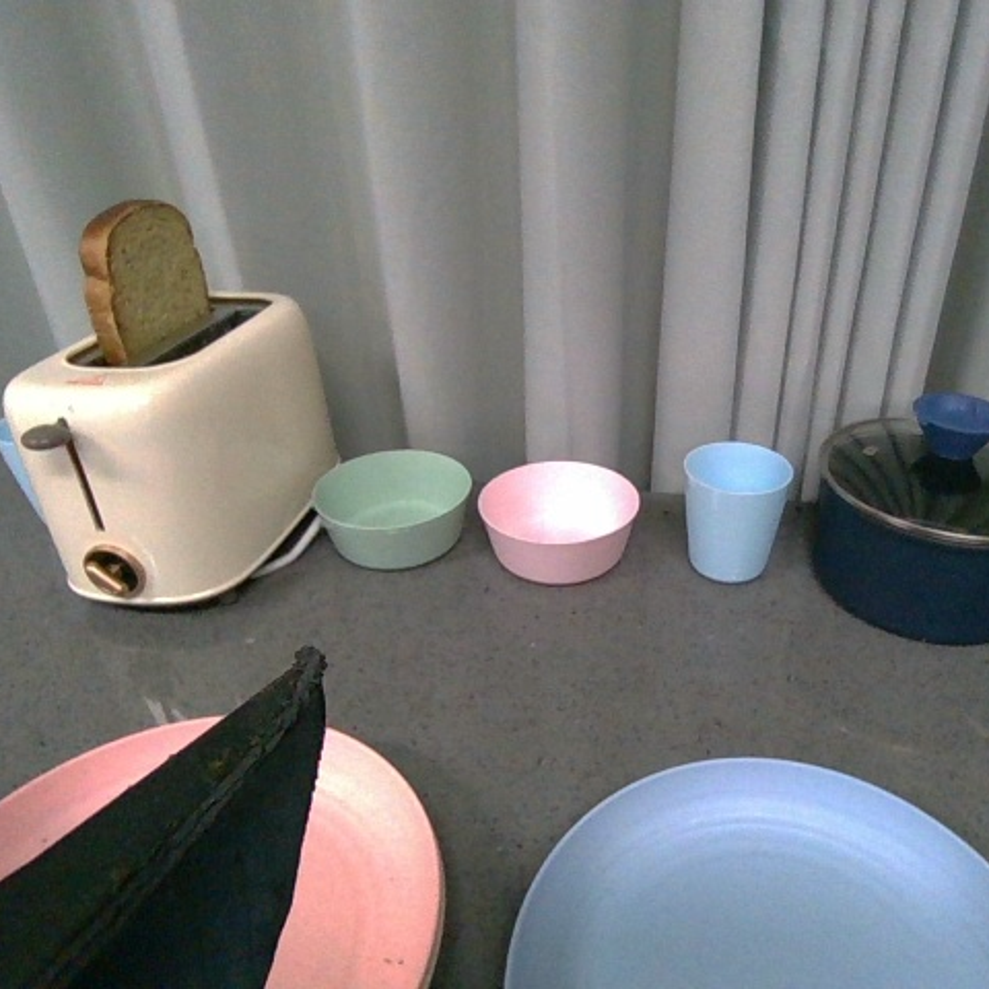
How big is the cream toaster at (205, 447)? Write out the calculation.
Real size ≈ 20.6 cm
Edges: (41, 506), (325, 405)
Apparent size = √((325 − 41)² + (506 − 405)²) = 301 px
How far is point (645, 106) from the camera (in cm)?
56.1
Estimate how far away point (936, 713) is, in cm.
47.4
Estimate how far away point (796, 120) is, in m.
0.520
